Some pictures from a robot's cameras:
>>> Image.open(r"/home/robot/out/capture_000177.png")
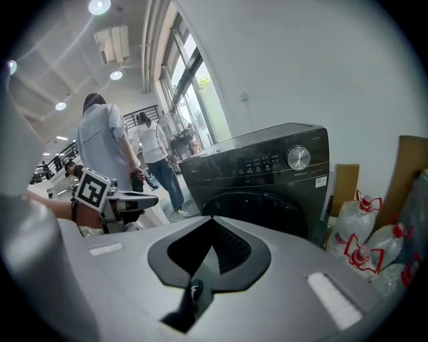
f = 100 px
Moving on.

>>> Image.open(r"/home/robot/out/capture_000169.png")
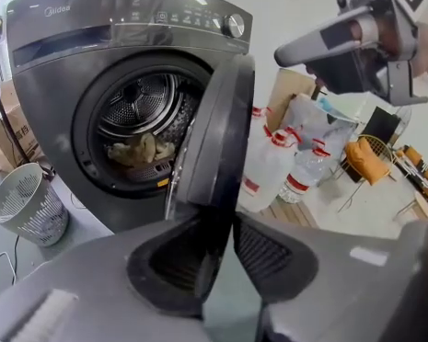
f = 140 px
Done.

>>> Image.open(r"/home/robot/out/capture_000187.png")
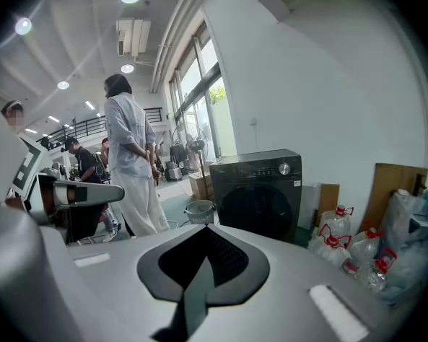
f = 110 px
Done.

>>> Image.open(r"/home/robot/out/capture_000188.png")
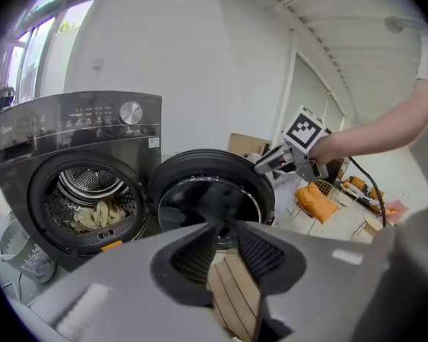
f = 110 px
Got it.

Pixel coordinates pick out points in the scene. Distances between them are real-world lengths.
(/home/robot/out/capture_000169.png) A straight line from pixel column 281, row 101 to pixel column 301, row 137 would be 462 mm long.
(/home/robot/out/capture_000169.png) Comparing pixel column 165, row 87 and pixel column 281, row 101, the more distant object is pixel column 281, row 101.
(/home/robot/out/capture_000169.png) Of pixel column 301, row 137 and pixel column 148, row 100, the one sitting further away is pixel column 301, row 137.
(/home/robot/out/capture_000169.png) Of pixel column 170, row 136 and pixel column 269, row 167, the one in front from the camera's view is pixel column 269, row 167.
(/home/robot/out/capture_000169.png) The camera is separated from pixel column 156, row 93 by 664 mm.
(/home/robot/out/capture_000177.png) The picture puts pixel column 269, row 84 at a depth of 676 mm.
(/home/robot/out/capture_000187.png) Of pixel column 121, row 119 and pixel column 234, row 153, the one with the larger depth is pixel column 234, row 153.
